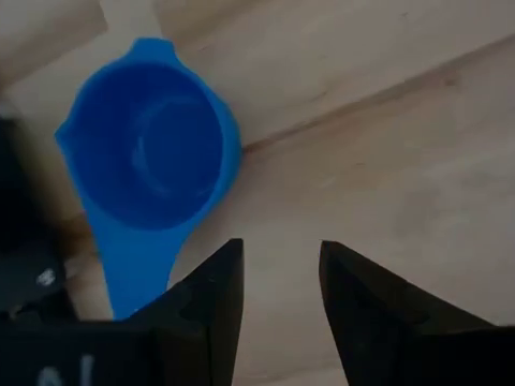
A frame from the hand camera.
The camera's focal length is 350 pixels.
For a student exercise: find the displacement, in the gripper frame, from the fingertips to the blue cup seen at (148, 138). Give it in cm. Answer: Left: 7.0 cm, up: 1.8 cm and forward: 10.1 cm
